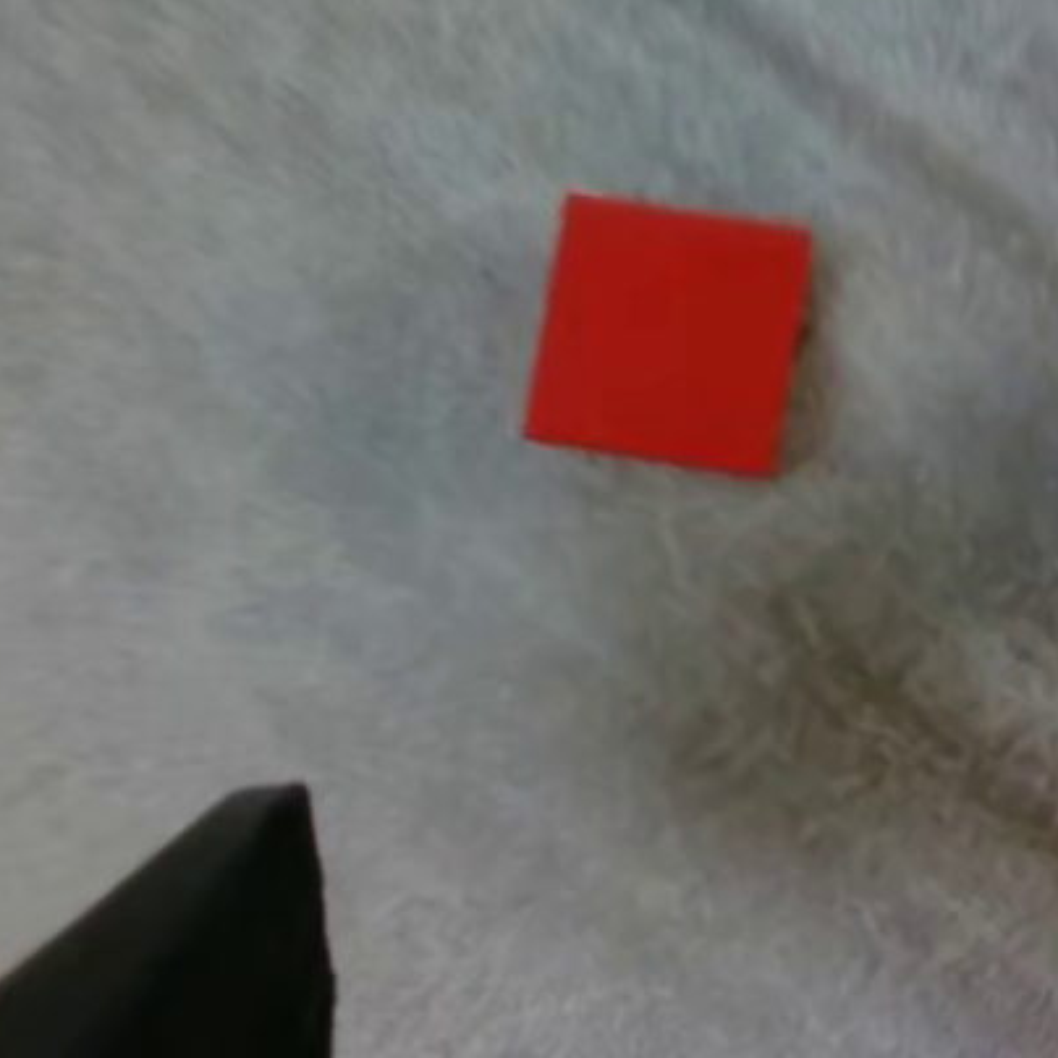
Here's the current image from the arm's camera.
The span of the red cube from edge to edge is 3.7 centimetres.
The red cube is at a depth of 23.4 centimetres.
